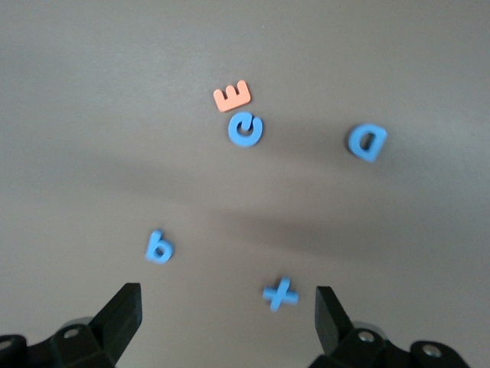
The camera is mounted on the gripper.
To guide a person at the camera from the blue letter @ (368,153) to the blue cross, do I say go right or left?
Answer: Left
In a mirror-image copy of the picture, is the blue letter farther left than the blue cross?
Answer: Yes
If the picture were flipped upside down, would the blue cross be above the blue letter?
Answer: Yes
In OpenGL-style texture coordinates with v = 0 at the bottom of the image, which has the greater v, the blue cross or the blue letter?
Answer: The blue letter
